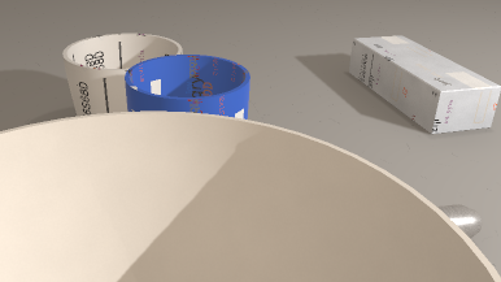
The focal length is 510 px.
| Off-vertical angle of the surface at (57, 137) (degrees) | 13 |
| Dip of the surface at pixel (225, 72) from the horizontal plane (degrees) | 89 |
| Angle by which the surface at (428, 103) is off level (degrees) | 90 |
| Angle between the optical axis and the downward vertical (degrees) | 62 |
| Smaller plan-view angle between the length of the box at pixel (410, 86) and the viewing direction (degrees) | 18 |
